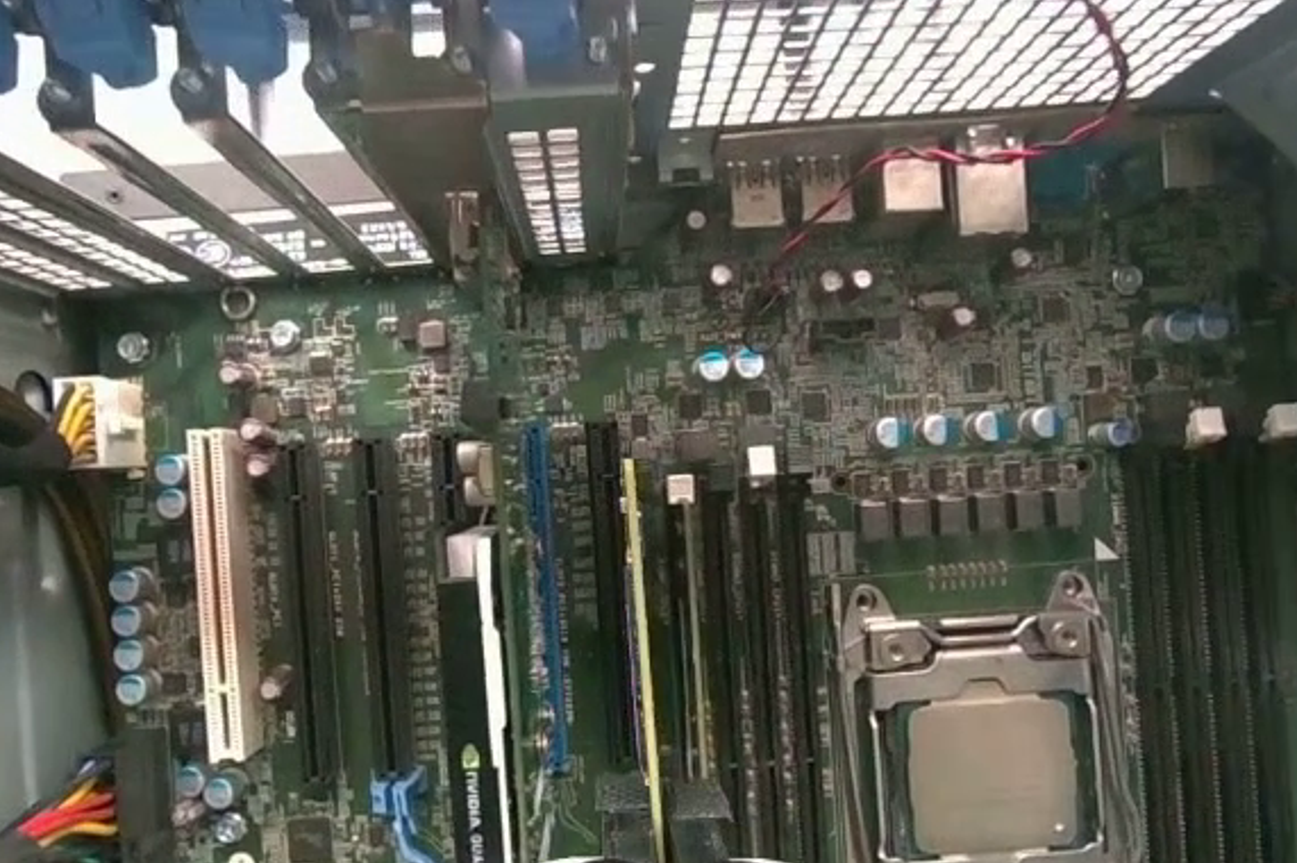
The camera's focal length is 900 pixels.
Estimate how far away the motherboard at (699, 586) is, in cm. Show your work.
Physical size: about 28.5 cm
Edges: (114, 621), (1179, 559)
Size in the image = sqrt((1179 - 114)^2 + (621 - 559)^2) = 1067 px
Distance from the camera = focal length * physical size / size in the image = 900 * 28.5 / 1067 = 24.0 cm
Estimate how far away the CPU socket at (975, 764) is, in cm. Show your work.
Physical size: about 7.5 cm
Edges: (848, 771), (1125, 756)
Size in the image = sqrt((1125 - 848)^2 + (771 - 756)^2) = 277 px
Distance from the camera = focal length * physical size / size in the image = 900 * 7.5 / 277 = 24.4 cm
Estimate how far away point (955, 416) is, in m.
0.244
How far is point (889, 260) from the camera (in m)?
0.244
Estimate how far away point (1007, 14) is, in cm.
16.1
